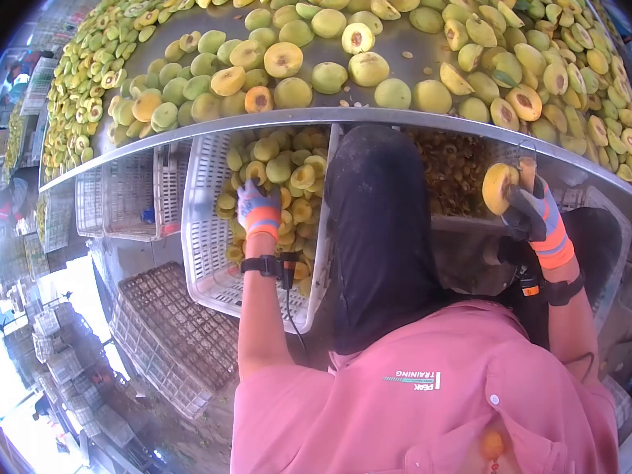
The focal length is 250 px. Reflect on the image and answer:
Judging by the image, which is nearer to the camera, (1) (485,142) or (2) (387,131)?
(2) (387,131)

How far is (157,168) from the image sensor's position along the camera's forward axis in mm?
610

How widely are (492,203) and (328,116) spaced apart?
0.775 feet

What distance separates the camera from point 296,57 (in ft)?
1.049

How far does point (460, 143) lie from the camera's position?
63.5 cm

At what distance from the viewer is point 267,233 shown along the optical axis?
0.437 meters

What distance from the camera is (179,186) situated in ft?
2.384

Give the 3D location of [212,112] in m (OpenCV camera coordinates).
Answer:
(-0.190, -0.227, 0.385)

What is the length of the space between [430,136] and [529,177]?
506 millimetres

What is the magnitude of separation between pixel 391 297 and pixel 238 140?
59.3cm

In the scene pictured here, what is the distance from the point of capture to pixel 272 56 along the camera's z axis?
1.055 feet

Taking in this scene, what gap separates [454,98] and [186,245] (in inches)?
26.46

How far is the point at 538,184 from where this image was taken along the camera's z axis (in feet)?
0.703

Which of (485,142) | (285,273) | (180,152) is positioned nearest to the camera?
(285,273)

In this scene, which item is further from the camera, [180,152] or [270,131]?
[180,152]

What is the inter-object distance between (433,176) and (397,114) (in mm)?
463

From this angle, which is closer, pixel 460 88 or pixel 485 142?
pixel 460 88

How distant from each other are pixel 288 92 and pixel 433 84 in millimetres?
219

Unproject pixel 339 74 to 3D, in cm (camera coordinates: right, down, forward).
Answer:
(3.3, -24.9, 32.1)

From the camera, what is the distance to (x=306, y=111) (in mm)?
315

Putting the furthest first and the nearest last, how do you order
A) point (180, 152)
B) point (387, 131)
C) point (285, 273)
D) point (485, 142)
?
point (180, 152), point (485, 142), point (285, 273), point (387, 131)

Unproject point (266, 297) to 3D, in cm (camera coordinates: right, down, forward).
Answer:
(-8.1, 9.7, 39.0)

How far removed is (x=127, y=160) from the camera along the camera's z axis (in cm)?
78.4
